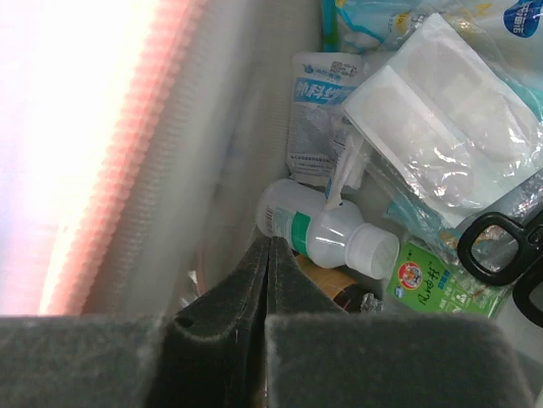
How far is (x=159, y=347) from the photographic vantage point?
35mm

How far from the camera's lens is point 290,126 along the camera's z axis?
0.942 feet

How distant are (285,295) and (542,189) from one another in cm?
15.3

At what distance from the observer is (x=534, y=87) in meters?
0.18

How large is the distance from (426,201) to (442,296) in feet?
0.17

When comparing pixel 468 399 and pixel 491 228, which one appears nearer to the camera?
pixel 468 399

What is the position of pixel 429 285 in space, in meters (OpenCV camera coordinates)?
(0.086, 0.044, 0.214)

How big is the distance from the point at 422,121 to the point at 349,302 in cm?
11.3

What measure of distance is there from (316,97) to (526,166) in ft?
0.45

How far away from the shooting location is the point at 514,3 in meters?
0.17

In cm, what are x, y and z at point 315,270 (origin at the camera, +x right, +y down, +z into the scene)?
(2.9, 4.4, 26.3)

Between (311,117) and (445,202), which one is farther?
(311,117)

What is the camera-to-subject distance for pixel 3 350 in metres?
0.03

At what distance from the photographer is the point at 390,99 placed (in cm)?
20.7

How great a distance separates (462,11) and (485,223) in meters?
0.10

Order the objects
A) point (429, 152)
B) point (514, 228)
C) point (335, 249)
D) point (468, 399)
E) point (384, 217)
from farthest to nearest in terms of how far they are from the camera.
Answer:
point (384, 217), point (335, 249), point (429, 152), point (514, 228), point (468, 399)

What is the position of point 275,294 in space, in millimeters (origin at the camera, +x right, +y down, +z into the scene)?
(1, 20, 91)

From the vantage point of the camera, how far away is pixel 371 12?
22.3cm

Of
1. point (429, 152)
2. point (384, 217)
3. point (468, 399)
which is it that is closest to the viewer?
point (468, 399)

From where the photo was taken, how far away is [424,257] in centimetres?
21.8

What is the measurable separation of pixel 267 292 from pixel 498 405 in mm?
68

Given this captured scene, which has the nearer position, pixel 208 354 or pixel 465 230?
pixel 208 354

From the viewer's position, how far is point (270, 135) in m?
0.28
